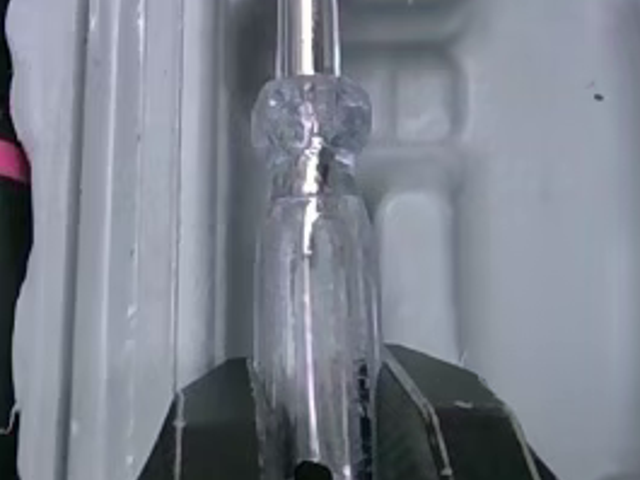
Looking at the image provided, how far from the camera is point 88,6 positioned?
102 millimetres

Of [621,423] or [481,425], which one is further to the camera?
[621,423]

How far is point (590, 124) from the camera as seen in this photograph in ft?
0.383

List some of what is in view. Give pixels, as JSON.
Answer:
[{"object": "clear screwdriver", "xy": [307, 244]}]

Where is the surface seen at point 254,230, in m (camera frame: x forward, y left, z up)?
(0.102, 0.007, 0.001)

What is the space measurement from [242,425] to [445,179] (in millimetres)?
48

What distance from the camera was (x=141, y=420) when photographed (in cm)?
9.2

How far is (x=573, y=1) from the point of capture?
0.120 meters

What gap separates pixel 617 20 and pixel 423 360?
52 mm

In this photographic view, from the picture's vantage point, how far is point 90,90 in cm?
10.0

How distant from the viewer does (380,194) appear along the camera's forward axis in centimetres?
11.5

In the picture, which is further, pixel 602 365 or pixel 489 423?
pixel 602 365

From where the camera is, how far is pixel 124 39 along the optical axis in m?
0.102

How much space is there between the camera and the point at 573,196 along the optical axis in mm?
115

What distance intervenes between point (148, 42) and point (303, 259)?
0.093 ft

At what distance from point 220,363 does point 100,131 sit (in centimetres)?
2.7

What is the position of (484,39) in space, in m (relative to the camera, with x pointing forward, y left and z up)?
(0.120, -0.020, 0.024)
